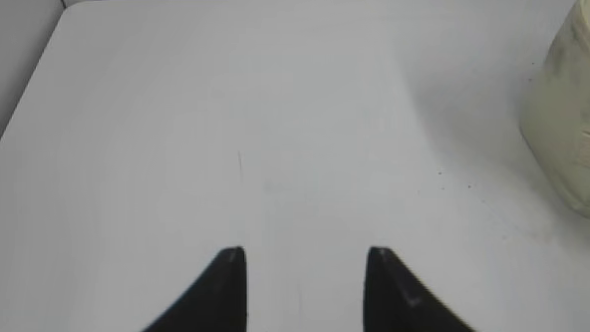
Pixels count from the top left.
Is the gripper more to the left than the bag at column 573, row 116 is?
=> yes
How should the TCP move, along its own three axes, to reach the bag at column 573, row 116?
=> right by 21.1 cm, down by 3.6 cm, forward by 26.6 cm
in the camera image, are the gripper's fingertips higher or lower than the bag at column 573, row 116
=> lower
